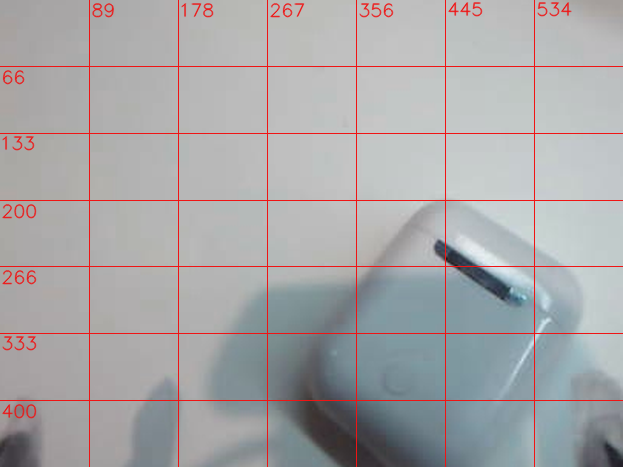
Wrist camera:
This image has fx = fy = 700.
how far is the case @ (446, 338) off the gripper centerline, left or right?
About 2.3 centimetres right.
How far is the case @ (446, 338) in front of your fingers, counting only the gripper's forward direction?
Looks like 4.0 centimetres.
